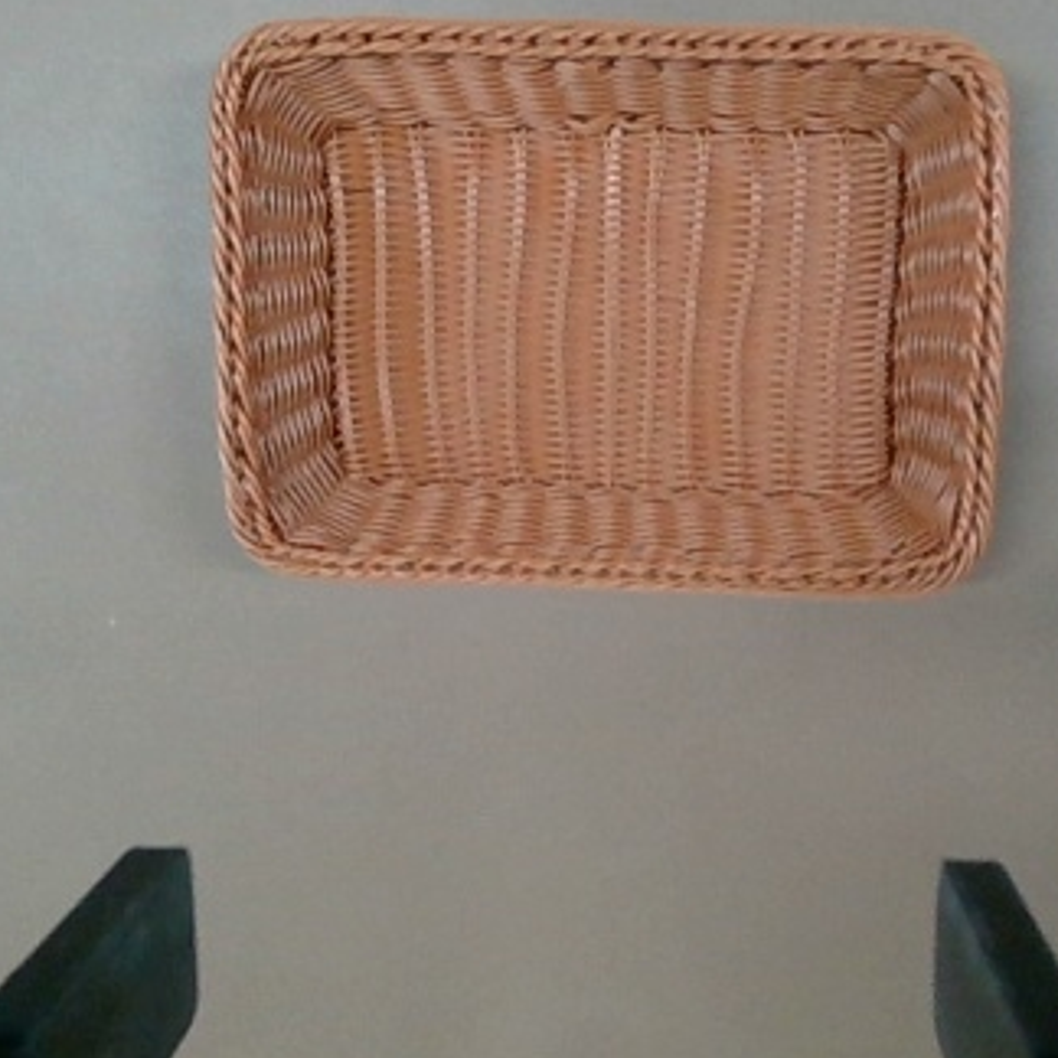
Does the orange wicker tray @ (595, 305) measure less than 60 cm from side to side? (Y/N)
Y
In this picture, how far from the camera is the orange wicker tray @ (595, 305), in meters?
0.61 m
